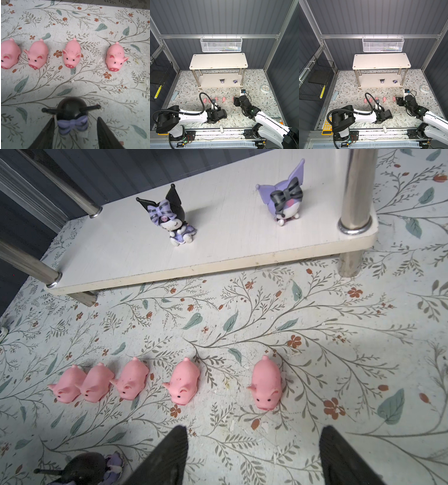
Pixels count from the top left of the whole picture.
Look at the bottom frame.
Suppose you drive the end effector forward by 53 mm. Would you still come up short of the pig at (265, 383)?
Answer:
Yes.
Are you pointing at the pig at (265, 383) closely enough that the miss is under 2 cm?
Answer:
No.
